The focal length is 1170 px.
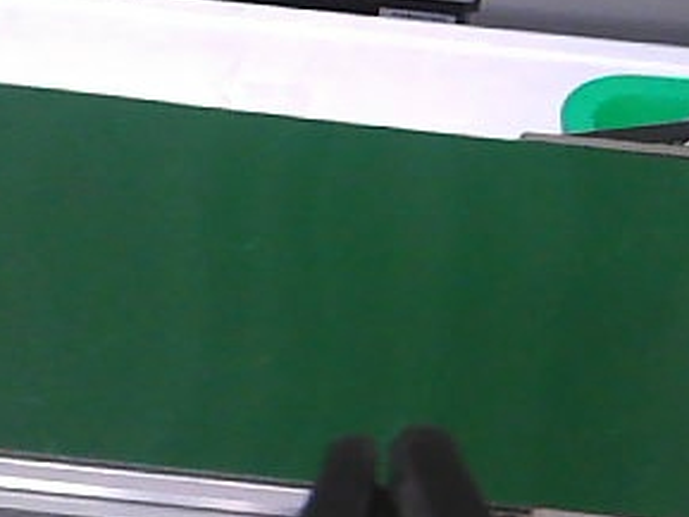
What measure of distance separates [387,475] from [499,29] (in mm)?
491

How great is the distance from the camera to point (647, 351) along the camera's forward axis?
32.5cm

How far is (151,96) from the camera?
1.688 ft

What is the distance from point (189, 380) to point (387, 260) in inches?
2.82

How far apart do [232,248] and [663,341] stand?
0.127 m

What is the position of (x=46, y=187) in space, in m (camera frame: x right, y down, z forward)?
(-0.091, -0.022, 0.361)

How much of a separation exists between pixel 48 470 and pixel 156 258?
7.5 centimetres

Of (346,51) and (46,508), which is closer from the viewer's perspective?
(46,508)

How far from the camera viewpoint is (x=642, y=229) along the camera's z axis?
14.28 inches

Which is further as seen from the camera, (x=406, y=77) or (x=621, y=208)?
(x=406, y=77)

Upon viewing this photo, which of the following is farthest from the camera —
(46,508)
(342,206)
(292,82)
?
(292,82)

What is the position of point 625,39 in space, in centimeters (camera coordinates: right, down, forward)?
(14.2, -11.0, 58.3)

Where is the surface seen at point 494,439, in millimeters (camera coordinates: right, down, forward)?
(38, 46, 300)

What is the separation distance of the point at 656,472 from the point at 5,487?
0.161 m

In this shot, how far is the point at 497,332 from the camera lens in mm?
328

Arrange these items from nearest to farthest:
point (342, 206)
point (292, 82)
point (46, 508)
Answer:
point (46, 508)
point (342, 206)
point (292, 82)

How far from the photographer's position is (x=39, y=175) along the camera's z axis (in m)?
0.365

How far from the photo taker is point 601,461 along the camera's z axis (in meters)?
0.296

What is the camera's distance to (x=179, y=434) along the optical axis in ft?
0.973

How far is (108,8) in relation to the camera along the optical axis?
0.563m

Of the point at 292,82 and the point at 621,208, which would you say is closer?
the point at 621,208

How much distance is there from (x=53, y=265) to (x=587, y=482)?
15.9 cm

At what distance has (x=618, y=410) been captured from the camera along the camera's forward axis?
30.8 centimetres
